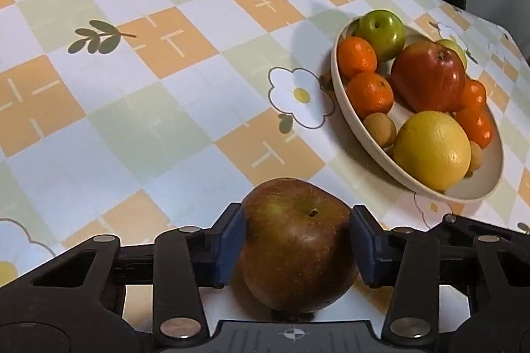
To push the brownish-red apple seen at <298, 248> away from the green apple seen at <382, 32>, should I put my hand on the left or right side of the brownish-red apple seen at <298, 248>, as seen from the camera?
right
From which side should air be blown at the cream bowl seen at <356, 108> to move it away from the photo's middle, right or left?
left
If the image were spun half a turn in its own plane, would the red apple seen at <429, 76> lie to the left or right of the brownish-red apple seen at <298, 248>?
left
If the photo is revealed on screen with a downward wipe, which of the big yellow citrus seen at <432, 149> or the red apple seen at <429, 76> shows up first?
the red apple
